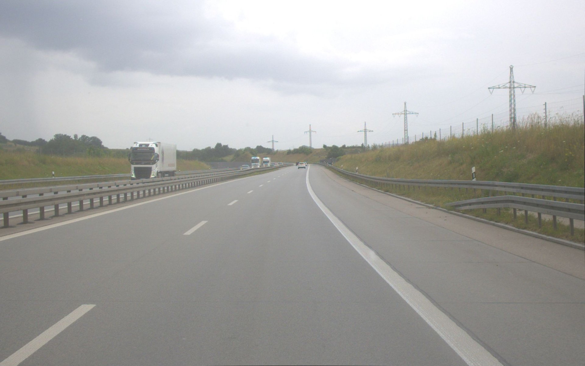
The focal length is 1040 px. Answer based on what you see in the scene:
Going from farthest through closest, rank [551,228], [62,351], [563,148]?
[563,148], [551,228], [62,351]

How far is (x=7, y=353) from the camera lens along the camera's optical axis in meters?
8.34

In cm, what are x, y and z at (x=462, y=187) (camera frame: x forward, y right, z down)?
(4558, 752, 33)

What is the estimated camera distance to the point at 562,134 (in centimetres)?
4136

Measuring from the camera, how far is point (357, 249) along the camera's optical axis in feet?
62.8

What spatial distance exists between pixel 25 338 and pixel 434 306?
4535 mm

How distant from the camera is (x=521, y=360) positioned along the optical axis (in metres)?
8.31

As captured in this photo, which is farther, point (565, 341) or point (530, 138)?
point (530, 138)

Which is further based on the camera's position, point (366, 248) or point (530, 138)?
point (530, 138)

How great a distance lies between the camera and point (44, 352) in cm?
846

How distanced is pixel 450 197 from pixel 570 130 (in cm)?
573

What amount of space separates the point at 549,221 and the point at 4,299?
15.3 metres

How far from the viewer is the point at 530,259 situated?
1746cm

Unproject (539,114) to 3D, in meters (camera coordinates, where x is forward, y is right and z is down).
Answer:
(47.31, 11.27, -2.91)

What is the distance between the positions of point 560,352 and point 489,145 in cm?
3983

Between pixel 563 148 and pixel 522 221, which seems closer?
pixel 522 221

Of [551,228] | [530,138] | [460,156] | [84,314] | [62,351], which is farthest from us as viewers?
[460,156]

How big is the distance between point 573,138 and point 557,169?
6.51 feet

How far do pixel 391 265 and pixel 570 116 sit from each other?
93.0 feet

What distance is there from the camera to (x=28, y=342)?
8.89 metres

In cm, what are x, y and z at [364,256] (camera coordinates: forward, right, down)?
(1782, 126, 130)

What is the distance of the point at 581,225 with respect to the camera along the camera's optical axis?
22800mm

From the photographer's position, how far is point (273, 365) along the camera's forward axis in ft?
26.2
